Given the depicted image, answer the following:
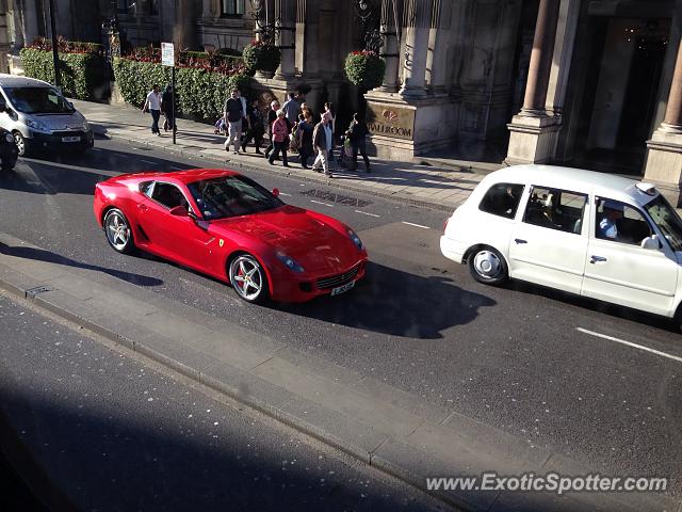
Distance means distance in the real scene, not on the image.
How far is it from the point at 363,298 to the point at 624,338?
3.18 meters

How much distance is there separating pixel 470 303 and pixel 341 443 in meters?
3.78

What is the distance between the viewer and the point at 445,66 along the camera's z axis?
19938mm

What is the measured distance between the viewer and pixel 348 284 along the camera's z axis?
26.3ft

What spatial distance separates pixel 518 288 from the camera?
9000mm

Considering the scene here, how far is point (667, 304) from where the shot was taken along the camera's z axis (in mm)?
7395

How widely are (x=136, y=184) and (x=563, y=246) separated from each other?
593 centimetres

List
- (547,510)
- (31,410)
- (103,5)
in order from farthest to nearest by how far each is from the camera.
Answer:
(103,5)
(31,410)
(547,510)

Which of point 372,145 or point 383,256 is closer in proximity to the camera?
point 383,256

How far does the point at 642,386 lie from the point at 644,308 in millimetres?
1533

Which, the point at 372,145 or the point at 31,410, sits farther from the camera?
the point at 372,145

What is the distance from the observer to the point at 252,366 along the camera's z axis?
6238mm

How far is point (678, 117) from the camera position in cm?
1463

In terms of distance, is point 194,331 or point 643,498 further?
point 194,331

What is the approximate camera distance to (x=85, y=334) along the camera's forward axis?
22.9 ft

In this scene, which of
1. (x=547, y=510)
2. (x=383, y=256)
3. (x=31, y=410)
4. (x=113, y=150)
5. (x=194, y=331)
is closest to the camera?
(x=547, y=510)

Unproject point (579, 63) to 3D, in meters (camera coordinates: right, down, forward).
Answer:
(6.85, -5.54, 18.28)

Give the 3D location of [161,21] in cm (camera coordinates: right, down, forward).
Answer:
(-827, -1077, 2925)

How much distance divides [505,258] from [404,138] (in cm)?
1071

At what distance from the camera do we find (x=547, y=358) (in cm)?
686

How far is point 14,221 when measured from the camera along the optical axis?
36.0 feet

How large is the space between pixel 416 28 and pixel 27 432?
1600 centimetres

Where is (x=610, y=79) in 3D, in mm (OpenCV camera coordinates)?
(8094, -5305, 19109)
